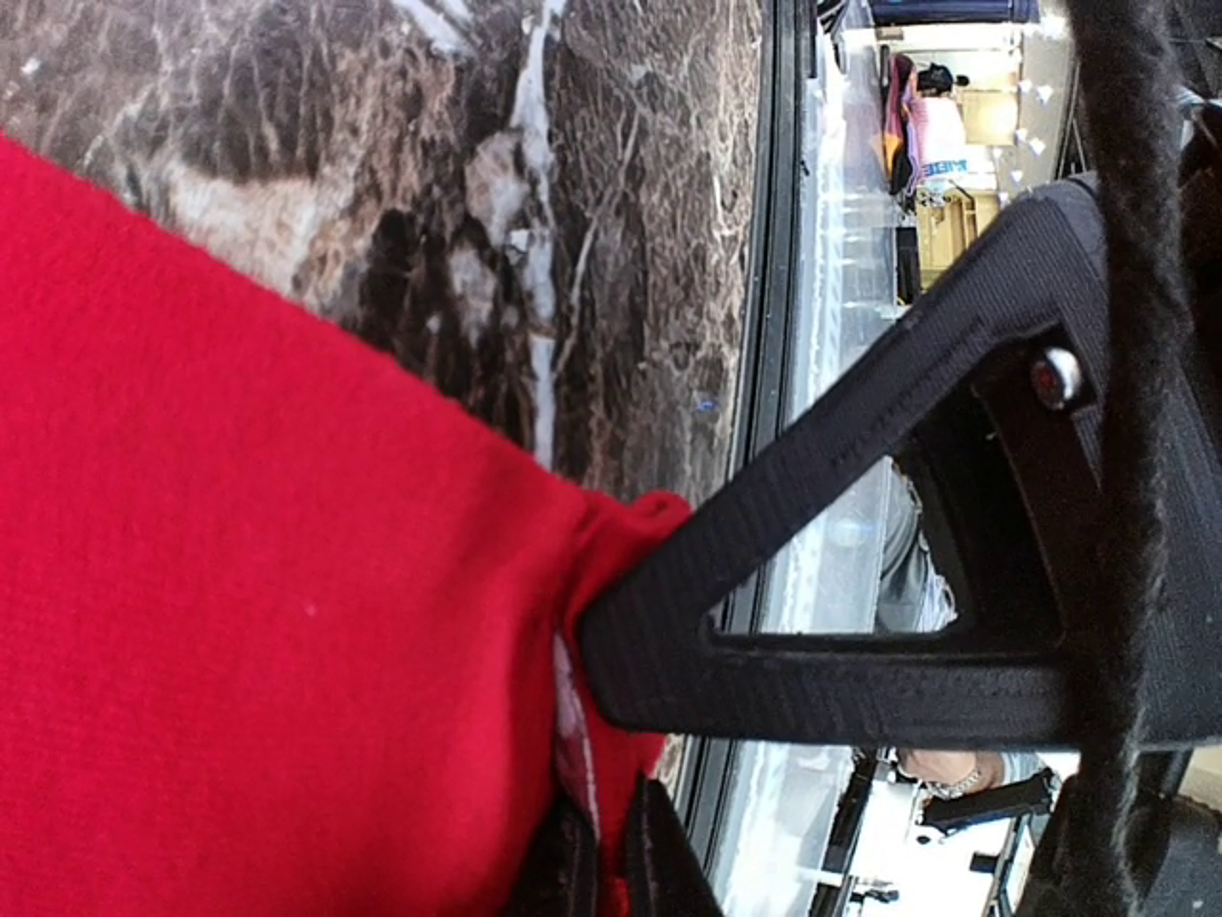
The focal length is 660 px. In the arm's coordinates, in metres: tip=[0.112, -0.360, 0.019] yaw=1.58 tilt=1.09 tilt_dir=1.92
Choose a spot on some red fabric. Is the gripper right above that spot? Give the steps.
Red fabric: pixel (291, 587)
Where the gripper would land: (603, 801)
Offset right in the picture ≈ -0.047 m
Offset up in the picture ≈ 0.047 m
Picture right, in the arm's axes = (cos(yaw), sin(yaw)) = (cos(1.58), sin(1.58)) = (-0.009, 1.000)
Picture up, in the arm's axes = (-sin(yaw), cos(yaw)) = (-1.000, -0.009)
Move = offset right × picture right + offset up × picture up = -0.047 × (-0.009, 1.000) + 0.047 × (-1.000, -0.009) = (-0.047, -0.047) m
New position = tip + move = (0.112, -0.360) + (-0.047, -0.047) = (0.065, -0.407) m
Distance to move = √((-0.047)² + (-0.047)²) = 0.066 m
Lined up (within 0.02 m)? 0.066 ≥ 0.02, so no
